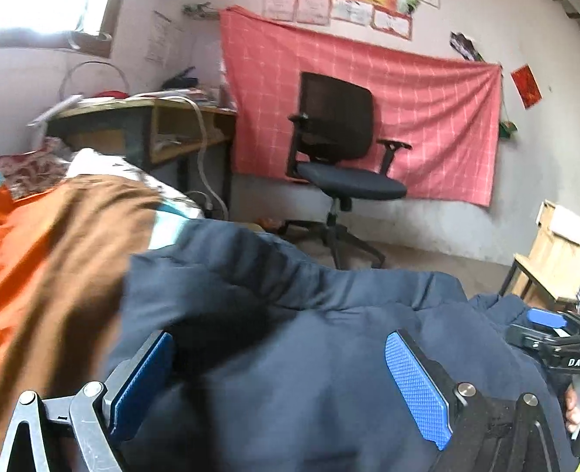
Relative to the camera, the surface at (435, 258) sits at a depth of 171.2 centimetres.
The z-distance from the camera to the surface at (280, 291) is 16.8 centimetres.
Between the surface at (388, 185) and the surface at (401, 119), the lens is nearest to the surface at (388, 185).
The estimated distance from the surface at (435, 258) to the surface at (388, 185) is 90.4 centimetres.
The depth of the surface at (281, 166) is 152.5 centimetres.
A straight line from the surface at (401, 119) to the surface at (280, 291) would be 163.2 centimetres long.
